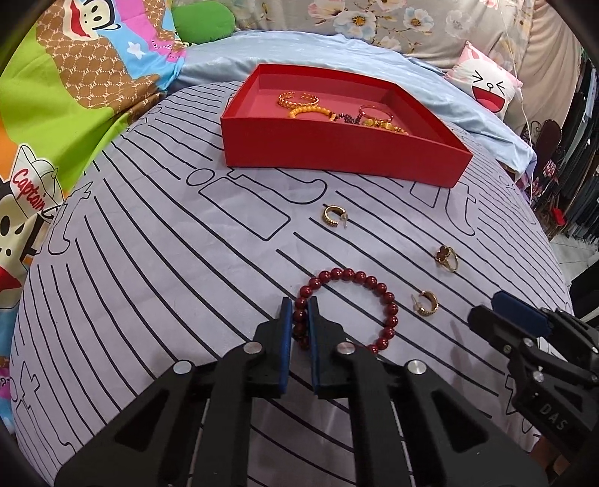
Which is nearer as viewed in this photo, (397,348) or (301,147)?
(397,348)

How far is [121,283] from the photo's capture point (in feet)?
0.40

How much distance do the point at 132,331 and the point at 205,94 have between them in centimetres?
37.9

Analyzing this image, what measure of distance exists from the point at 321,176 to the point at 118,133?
0.34 m

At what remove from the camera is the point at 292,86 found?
0.32 meters

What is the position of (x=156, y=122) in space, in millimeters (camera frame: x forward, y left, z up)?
(247, 202, 172)

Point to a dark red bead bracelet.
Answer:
(359, 285)

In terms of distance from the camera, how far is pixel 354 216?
0.17 meters

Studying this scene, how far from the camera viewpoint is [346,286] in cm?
13.9

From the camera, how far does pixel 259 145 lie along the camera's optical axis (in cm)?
17.4

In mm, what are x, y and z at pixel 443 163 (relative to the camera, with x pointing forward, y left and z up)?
(185, -142, 79)

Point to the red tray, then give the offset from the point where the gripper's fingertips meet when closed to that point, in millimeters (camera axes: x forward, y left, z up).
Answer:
(337, 150), offset (49, -32, 113)

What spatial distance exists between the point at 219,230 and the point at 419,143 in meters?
0.18

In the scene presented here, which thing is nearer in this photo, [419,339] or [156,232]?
[419,339]

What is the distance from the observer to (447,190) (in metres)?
0.21

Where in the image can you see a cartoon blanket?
(56, 94)

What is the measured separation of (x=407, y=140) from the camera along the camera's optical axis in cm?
16.6

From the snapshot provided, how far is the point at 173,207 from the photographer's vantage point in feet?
0.53

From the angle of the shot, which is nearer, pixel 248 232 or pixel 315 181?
pixel 248 232

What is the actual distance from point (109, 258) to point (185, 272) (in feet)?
0.23
